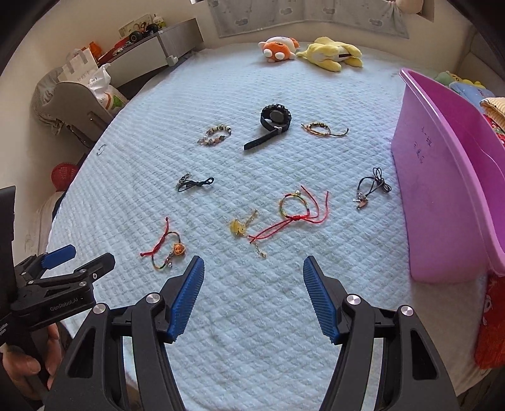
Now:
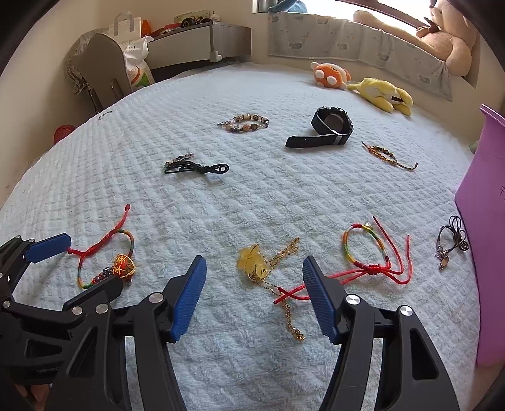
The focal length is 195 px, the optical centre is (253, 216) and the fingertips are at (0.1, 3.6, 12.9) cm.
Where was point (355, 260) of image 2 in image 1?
[286, 215]
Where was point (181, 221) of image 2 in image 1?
[199, 217]
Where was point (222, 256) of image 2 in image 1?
[223, 228]
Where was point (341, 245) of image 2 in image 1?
[279, 208]
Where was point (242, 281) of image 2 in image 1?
[234, 236]
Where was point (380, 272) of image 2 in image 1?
[300, 218]
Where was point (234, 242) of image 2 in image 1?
[226, 220]
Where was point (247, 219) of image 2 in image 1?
[230, 207]
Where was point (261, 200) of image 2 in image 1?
[235, 194]
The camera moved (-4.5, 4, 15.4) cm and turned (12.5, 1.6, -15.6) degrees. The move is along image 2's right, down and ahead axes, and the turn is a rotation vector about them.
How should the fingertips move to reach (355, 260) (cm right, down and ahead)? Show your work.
In image 1: (286, 215)
Lens distortion: too large to triangulate
Depth ≈ 13.1 cm
Right of the camera ≈ 7.7 cm
Down from the camera ≈ 3.4 cm
From the fingertips = (right, down, depth) − fingertips = (7.7, 3.4, 13.1) − (0.1, 3.6, 12.9) = (7.6, -0.2, 0.2) cm
Would closing now pinch that exact spot? no
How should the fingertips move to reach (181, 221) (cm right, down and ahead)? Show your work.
In image 1: (199, 217)
Lens distortion: small
With the camera's turn undone = (199, 217) rotated by (-12.5, -1.6, 15.6) degrees = (188, 244)
Shift in y = 244 − 221 = 23 px
Pixels from centre = 244 − 216 = 28 px
Depth = (focal length × move down − pixels from centre × move ahead) ÷ shift = (195 × 4 − 28 × 15.4) ÷ 23 = (780 − 431.2) ÷ 23 = 348.8 ÷ 23 = 15.2 cm
Right of the camera ≈ -5.9 cm
Down from the camera ≈ 0.4 cm
From the fingertips = (right, down, depth) − fingertips = (-5.9, 0.4, 15.2) − (0.1, 3.6, 12.9) = (-6.0, -3.2, 2.3) cm
Would closing now pinch that exact spot? no
